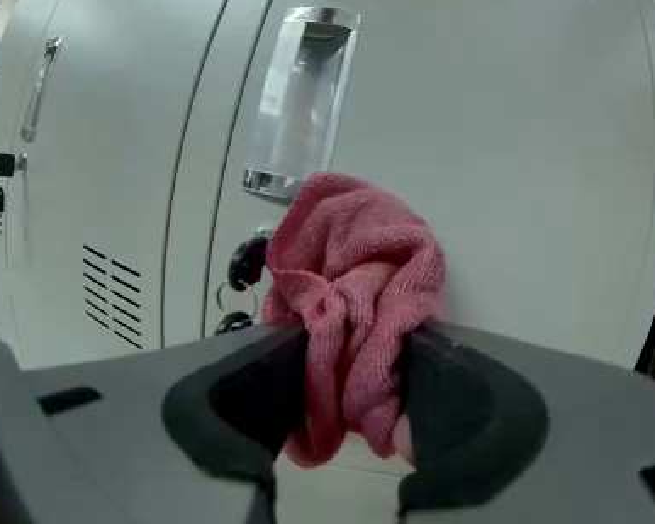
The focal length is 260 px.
From the handle seen at x=299, y=102, how far is the pink cloth seen at x=353, y=301? 9.7 centimeters
How far is the locker door seen at x=506, y=87 from me, looking through this camera? 8.9 centimeters
what is distance of the spot at pixel x=204, y=167 to the camera 12.7 centimeters
what depth is the handle seen at x=299, y=102 at 11.0 centimeters
What distance separates the locker door seen at x=506, y=87 from the spot at pixel x=307, y=414? 18.5 centimeters
Who's closer to the camera, the spot at pixel x=430, y=138 or the spot at pixel x=504, y=382? the spot at pixel x=504, y=382
The pink cloth seen at x=353, y=301 or the spot at pixel x=119, y=248: which one is farther away from the camera? the spot at pixel x=119, y=248
